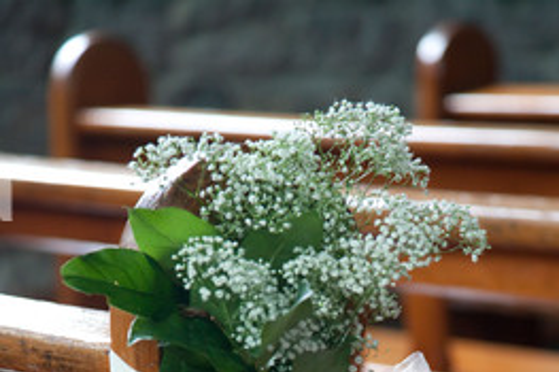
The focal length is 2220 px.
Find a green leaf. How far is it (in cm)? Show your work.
Position in the image: (124, 281)
Edges: (66, 262), (177, 298)
Span in the image = sqrt((177 - 66)^2 + (298 - 262)^2) = 117 px
Real span: about 8.2 cm
Depth = focal length * real span / span in the image = 2220 * 8.2 / 117 = 155.6 cm
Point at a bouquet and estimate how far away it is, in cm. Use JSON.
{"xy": [279, 364], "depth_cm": 162.7}
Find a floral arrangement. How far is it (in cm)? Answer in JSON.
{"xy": [275, 273], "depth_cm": 160.9}
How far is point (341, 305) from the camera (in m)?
1.620
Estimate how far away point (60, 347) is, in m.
1.672
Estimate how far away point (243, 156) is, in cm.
159.5
